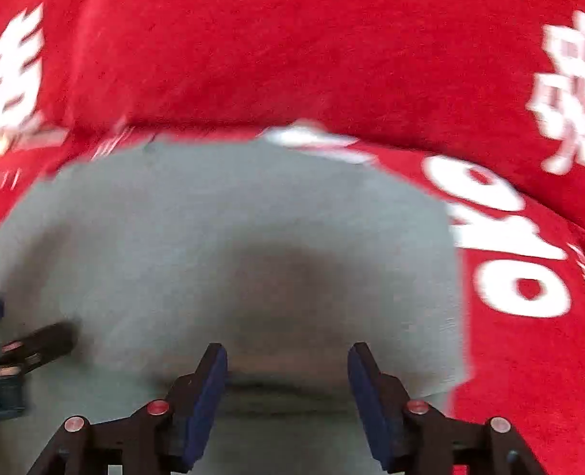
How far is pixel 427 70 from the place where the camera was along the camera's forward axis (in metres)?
0.211

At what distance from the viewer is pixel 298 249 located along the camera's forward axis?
0.181 meters

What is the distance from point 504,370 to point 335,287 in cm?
12.8

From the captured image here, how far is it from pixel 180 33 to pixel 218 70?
6.0 centimetres

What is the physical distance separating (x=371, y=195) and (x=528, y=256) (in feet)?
0.543

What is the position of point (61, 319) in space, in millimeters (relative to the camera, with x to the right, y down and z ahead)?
(-146, 46, 139)

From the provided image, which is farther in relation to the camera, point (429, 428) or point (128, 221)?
point (128, 221)

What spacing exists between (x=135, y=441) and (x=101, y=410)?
98 millimetres

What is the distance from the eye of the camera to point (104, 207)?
0.700ft

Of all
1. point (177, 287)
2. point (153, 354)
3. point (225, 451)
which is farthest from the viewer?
point (177, 287)

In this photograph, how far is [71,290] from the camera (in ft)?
0.501

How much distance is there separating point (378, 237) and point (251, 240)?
0.270 ft

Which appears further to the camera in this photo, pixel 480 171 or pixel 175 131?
pixel 175 131

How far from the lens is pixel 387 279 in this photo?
0.166 meters

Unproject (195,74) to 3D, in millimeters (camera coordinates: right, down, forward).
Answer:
(-95, -169, 255)

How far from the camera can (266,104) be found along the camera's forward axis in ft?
0.920

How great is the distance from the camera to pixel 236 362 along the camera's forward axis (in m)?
0.132

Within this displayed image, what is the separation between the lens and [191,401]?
0.244ft

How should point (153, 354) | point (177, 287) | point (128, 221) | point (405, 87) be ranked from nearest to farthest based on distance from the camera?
1. point (153, 354)
2. point (177, 287)
3. point (128, 221)
4. point (405, 87)

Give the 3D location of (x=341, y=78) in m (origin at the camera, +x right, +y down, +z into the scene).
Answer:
(0.045, -0.147, 0.241)

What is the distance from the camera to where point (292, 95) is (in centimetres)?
26.6

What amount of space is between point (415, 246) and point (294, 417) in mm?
131
